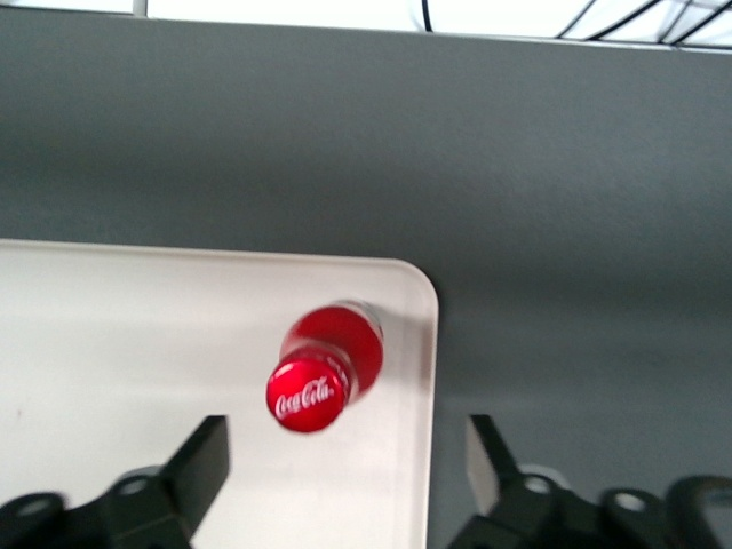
[request] i need the depth for point [84, 204]
[reply] 33.4 centimeters
[request] So is point [239, 285] further from the camera than 23 centimeters, would you say? Answer yes or no.
[reply] yes
[request] is point [212, 132] closer than 20 centimeters to the camera
Answer yes or no.
[reply] no
[request] how far is point [212, 132] from point [72, 418] in real life
[reply] 24.2 centimeters
[request] Can you tell how far point [72, 418] is from the camera?
[reply] 33.0 centimeters
[request] Tell me the distance between the camera and point [40, 182].
[reply] 33.5 centimeters
